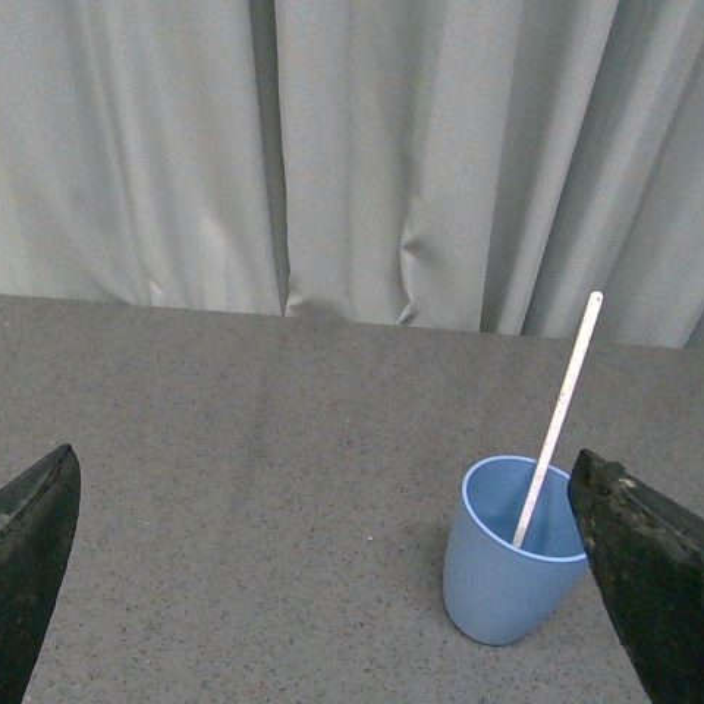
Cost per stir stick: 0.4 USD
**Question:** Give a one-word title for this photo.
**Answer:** Tabletop

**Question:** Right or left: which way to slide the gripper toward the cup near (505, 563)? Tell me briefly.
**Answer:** From what I can see, right.

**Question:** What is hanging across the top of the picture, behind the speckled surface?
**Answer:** It is a pale grey curtain.

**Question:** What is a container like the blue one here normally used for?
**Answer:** Holding drinks

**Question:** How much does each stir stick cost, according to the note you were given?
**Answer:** 0.4 USD

